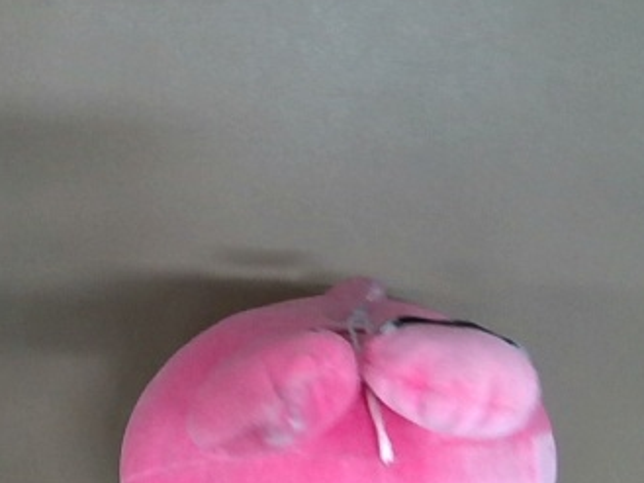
Q1. Please determine how far apart point column 300, row 339 and the toy at column 339, row 478 are. Reply in plain English.
A1. Best guess: 56 mm.

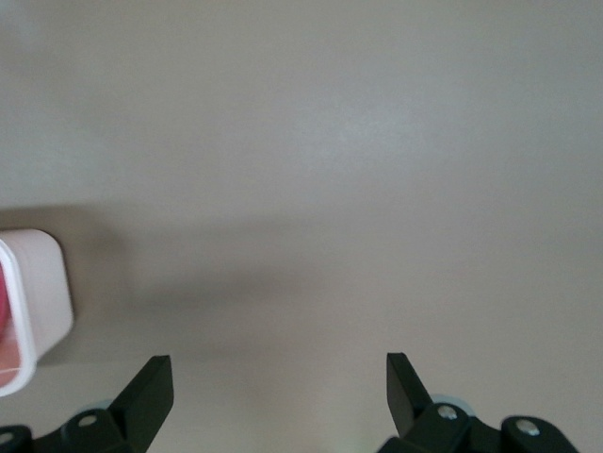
Q2. Please determine how far apart the tub at column 29, row 302 and point column 269, row 240 are. Reply in plain English.
A2. Best guess: 347 mm.

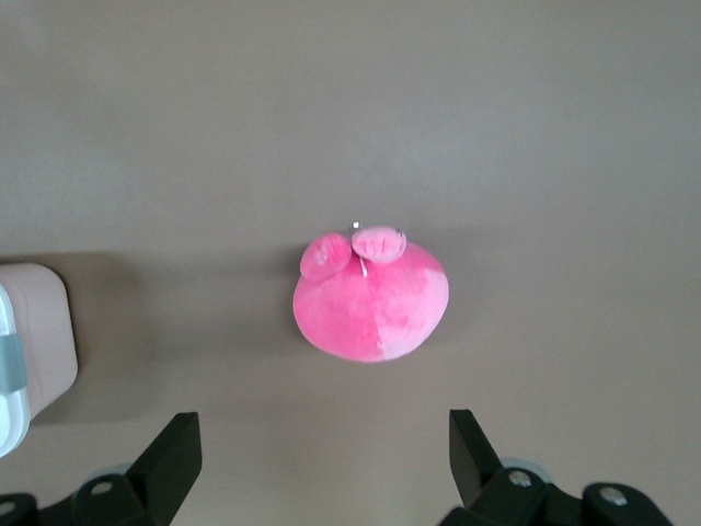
Q3. Please determine how far apart point column 375, row 309 and the toy at column 374, row 296 are. Reply in plain English.
A3. Best guess: 14 mm.

